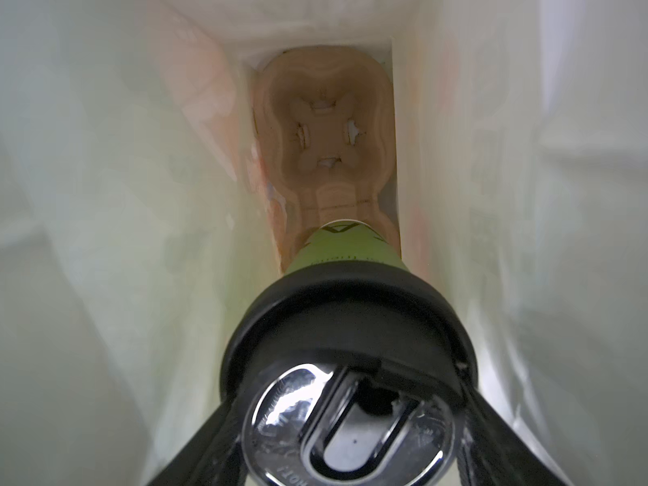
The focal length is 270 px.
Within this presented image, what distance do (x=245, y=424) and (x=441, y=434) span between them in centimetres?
5.0

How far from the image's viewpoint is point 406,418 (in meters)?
0.068

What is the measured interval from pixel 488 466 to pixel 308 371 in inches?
1.75

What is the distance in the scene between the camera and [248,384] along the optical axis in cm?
6.8

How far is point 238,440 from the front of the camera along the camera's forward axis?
72mm

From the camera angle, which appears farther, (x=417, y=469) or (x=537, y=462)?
(x=417, y=469)

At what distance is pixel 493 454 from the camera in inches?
2.26

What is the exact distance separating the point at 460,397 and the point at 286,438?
1.78 inches

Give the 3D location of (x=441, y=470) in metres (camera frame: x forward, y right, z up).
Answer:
(0.074, 0.033, -0.059)

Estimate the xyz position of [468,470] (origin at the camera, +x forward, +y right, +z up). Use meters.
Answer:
(0.060, 0.033, -0.049)

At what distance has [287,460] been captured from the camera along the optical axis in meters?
0.074

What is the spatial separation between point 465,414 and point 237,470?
0.058 meters

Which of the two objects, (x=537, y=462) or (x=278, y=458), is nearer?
(x=537, y=462)

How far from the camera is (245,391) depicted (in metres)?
0.069

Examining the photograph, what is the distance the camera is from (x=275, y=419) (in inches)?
2.78

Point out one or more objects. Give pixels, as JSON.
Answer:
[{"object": "pulp carrier", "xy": [322, 126]}]

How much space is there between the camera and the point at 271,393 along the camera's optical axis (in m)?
0.071
